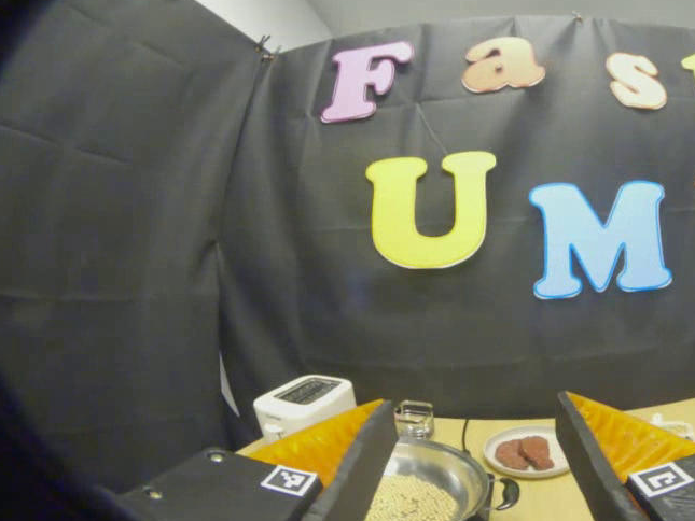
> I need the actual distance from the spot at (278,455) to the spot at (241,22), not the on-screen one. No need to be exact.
I'd say 97 inches.
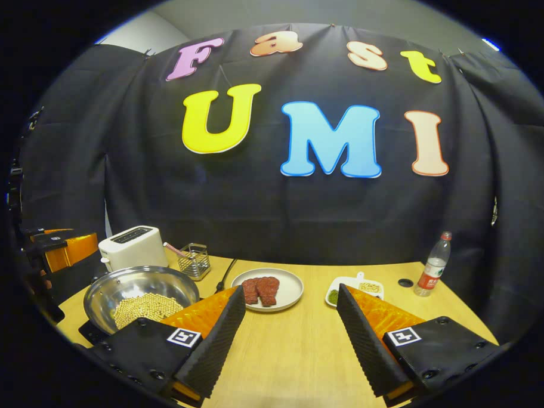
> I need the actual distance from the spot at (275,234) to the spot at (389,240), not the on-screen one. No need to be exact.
I'd say 17 inches.
